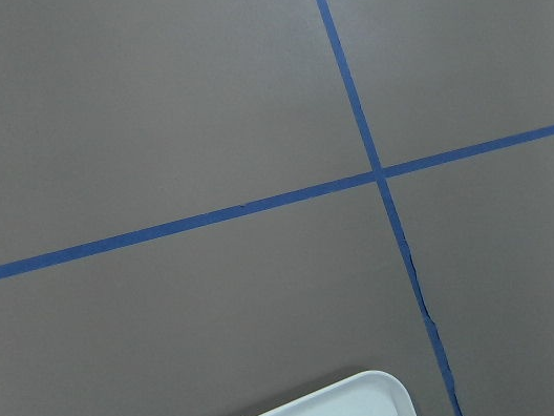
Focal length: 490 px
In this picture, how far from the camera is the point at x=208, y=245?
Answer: 16.0 in.
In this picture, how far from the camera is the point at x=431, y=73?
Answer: 19.4 in.
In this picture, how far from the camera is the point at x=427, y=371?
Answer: 16.9 in.
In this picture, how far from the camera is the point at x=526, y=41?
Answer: 21.0 in.
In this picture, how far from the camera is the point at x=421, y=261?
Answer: 17.7 in.
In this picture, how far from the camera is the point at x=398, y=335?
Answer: 16.9 in.
